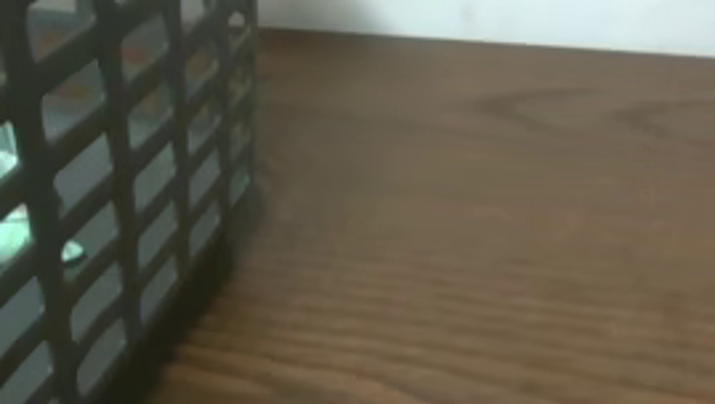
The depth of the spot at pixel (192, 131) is 0.323 metres.
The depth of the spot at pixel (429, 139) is 0.492 metres.
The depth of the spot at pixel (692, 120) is 0.501 metres.
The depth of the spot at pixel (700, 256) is 0.392 metres.
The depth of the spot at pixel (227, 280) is 0.393 metres.
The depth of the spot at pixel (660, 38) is 0.577 metres.
